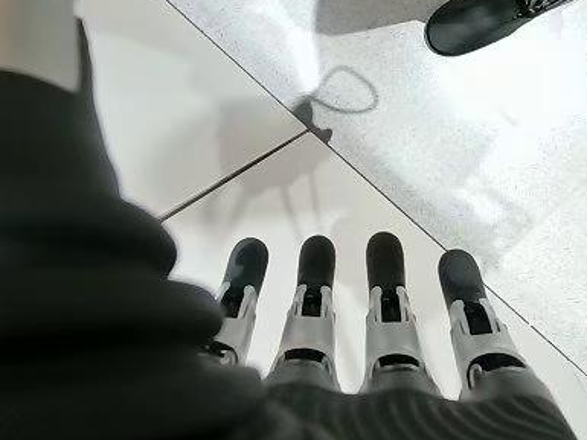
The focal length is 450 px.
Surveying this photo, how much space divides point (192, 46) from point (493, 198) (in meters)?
0.407

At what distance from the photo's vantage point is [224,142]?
31.8 centimetres

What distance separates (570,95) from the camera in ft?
1.711

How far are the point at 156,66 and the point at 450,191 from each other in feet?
1.320

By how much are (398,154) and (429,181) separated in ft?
0.178

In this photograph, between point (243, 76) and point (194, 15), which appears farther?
point (194, 15)

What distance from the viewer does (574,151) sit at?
53.8 centimetres

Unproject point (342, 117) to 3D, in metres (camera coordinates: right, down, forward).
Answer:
(0.064, -0.134, 0.584)

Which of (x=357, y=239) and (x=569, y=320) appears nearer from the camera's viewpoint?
(x=357, y=239)

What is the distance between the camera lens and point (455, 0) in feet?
1.641

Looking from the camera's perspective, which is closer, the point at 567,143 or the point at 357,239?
the point at 357,239

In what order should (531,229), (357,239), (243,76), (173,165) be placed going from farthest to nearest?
(531,229)
(243,76)
(357,239)
(173,165)

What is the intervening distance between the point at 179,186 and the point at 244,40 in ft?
1.321

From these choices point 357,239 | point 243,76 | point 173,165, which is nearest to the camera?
point 173,165

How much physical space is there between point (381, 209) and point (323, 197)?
11.3 cm

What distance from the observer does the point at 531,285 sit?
59.7 cm

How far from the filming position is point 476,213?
58.4cm

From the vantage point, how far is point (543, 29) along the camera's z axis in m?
0.509

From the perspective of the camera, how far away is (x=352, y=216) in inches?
15.07

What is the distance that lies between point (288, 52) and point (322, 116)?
0.301ft

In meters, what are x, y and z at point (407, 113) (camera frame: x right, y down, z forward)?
(0.147, -0.137, 0.566)

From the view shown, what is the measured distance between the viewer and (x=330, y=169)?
43.5cm

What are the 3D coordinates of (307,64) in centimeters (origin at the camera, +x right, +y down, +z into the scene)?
(1.8, -20.0, 57.3)
